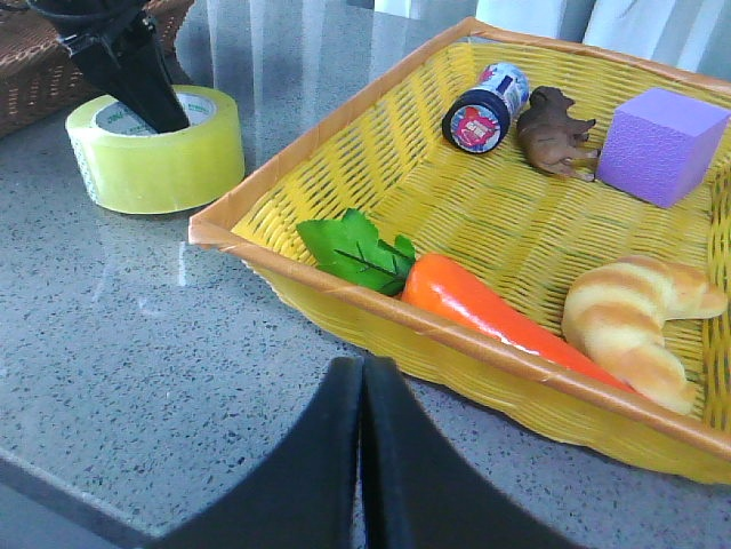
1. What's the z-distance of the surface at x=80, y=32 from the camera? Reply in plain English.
That's 33.2 cm.
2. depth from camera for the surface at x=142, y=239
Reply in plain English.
Around 37.2 cm.
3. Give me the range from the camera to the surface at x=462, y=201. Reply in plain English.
Estimated at 41.7 cm.
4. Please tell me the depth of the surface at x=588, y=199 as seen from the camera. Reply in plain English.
The surface at x=588, y=199 sits about 42.7 cm away.
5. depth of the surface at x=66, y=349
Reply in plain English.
Roughly 30.5 cm from the viewpoint.
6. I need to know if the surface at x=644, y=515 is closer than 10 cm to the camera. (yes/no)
no
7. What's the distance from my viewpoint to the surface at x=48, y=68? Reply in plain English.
Looks like 44.7 cm.
